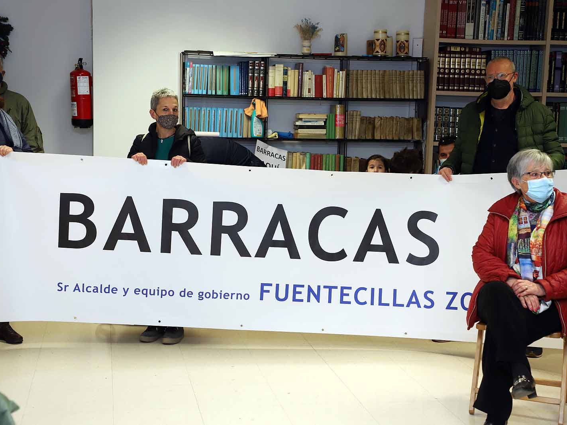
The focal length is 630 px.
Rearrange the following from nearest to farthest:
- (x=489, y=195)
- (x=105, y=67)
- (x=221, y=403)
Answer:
(x=221, y=403) → (x=489, y=195) → (x=105, y=67)

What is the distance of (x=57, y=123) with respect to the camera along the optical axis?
21.2 ft

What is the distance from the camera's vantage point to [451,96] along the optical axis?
6.52 m

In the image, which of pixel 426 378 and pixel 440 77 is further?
pixel 440 77

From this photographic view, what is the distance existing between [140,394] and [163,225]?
0.95 m

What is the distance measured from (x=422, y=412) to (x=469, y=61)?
4.41 metres

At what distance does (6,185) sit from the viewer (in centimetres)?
333

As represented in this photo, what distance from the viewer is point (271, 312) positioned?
3438 millimetres

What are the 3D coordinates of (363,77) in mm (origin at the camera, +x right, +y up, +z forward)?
(806, 1361, 6359)

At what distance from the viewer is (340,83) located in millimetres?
6363

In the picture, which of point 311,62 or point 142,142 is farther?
point 311,62

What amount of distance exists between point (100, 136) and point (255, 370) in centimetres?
386

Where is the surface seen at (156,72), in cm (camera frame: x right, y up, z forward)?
(-128, 141, 634)

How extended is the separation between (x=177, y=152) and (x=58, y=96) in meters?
3.30

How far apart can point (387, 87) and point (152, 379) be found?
4.29 meters

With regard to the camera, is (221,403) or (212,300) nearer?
(221,403)

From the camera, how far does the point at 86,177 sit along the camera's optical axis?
134 inches

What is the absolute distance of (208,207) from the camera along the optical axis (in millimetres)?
3418

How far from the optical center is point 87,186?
3.39m

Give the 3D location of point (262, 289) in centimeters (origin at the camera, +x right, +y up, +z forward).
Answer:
(-12, -42, 343)

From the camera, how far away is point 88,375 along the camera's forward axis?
3.04 m

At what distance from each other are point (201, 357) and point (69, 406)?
2.82ft

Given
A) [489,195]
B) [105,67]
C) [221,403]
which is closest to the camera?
[221,403]
